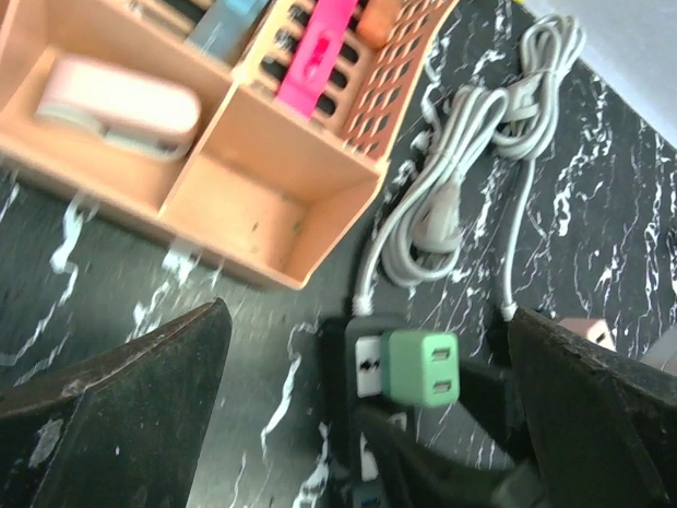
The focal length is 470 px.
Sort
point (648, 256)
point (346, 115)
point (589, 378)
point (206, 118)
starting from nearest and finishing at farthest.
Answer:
1. point (589, 378)
2. point (206, 118)
3. point (346, 115)
4. point (648, 256)

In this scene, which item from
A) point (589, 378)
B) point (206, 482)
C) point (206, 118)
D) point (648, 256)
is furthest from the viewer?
point (648, 256)

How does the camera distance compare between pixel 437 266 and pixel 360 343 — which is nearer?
pixel 360 343

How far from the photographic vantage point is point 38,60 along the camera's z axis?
0.756ft

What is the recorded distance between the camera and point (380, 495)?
0.909ft

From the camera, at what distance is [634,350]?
47.2cm

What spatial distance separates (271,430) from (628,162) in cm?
47.9

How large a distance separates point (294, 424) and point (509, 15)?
16.22 inches

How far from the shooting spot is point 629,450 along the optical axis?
2.93 inches

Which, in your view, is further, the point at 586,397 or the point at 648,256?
the point at 648,256

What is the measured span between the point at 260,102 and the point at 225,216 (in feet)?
0.30

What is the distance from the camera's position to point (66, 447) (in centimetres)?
7.5

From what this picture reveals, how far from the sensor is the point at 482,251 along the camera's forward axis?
1.269ft

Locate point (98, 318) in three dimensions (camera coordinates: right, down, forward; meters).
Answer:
(-0.125, 0.034, 0.254)

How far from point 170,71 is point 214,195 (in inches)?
3.35

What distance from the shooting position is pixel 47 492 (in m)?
0.07

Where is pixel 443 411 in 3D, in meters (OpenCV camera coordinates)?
(0.079, 0.118, 0.348)

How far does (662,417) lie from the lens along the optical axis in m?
0.07

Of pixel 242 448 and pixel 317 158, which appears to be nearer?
pixel 317 158

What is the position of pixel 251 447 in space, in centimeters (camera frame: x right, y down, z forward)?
(-5.1, 11.4, 28.1)

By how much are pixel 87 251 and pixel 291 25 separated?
194mm

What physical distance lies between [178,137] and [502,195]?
0.936 feet

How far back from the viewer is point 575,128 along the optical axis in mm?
469
